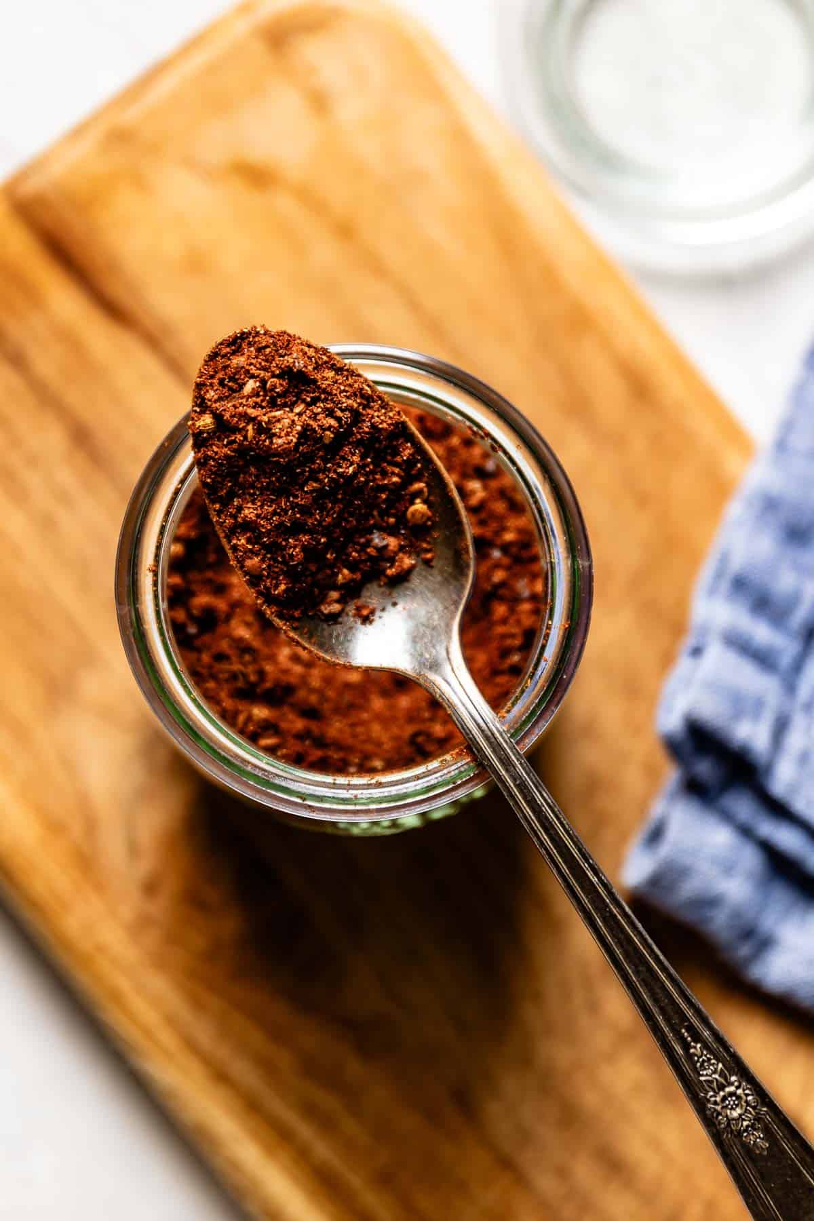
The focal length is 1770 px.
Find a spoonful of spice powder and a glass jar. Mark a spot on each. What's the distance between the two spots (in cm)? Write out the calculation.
Spoonful of spice powder: pixel (306, 474), depth ~ 24.4 cm
Glass jar: pixel (387, 787), depth ~ 25.7 cm
Difference in the image plane ~ 4.6 cm
Depth difference = 25.7 - 24.4 = 1.3 cm
Distance = sqrt(difference in the image plane**2 + depth difference**2) = sqrt(4.6**2 + 1.3**2) = 4.8 cm
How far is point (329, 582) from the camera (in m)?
0.251
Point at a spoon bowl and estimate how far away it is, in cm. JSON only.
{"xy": [407, 602], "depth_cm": 25.4}
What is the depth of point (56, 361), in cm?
29.6
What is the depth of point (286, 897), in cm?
29.7
